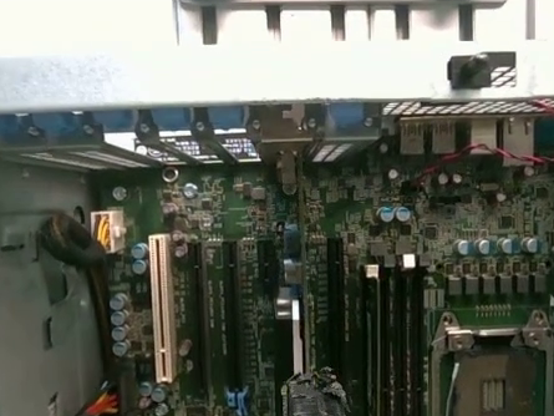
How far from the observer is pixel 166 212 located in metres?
0.286

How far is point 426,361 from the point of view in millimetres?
288

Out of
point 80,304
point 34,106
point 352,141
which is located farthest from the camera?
point 80,304

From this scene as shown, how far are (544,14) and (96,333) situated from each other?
337 millimetres

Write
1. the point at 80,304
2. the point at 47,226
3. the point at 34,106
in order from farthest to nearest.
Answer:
1. the point at 80,304
2. the point at 47,226
3. the point at 34,106

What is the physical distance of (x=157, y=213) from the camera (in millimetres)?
292

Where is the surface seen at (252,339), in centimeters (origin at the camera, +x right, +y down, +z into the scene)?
(-1.5, 7.9, 29.1)

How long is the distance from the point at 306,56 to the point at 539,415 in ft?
0.894

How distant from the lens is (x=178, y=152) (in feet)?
0.748

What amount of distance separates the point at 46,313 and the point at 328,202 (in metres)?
0.161

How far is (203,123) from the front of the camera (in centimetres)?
18.1

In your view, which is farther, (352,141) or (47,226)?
(47,226)

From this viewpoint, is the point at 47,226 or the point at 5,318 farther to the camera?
the point at 47,226

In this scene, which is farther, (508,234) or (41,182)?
(508,234)

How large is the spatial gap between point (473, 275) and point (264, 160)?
14.2 centimetres

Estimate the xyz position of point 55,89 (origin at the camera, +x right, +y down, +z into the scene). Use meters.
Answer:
(-0.062, -0.033, 0.142)

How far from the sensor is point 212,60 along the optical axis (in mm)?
141

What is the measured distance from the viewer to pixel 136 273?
0.286 m

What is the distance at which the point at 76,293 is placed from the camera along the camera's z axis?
0.266m

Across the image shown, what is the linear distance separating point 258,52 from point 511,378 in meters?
0.255

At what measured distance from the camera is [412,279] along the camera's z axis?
285mm

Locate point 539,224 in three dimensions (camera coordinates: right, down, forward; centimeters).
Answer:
(15.8, 1.0, 28.8)

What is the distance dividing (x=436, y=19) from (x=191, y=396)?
0.908ft
